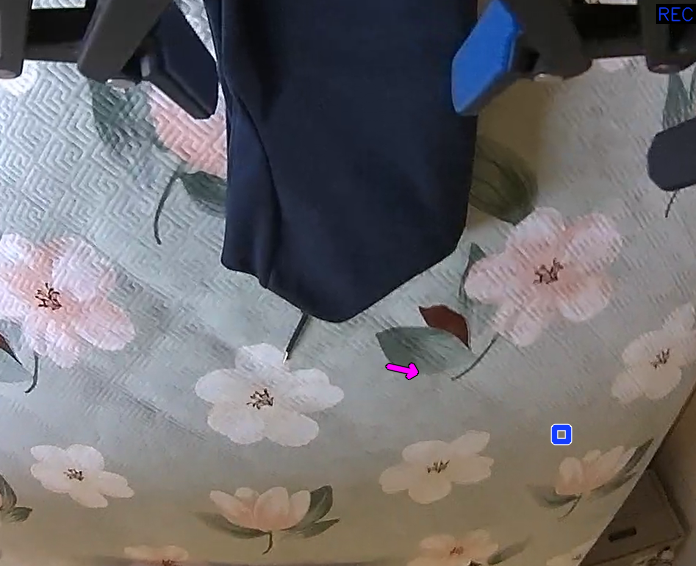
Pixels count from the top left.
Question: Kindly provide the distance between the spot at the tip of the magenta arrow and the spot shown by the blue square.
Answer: 12.9 inches

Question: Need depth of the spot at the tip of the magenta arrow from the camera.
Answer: 28.3 inches

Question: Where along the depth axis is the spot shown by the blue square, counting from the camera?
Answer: 33.3 inches

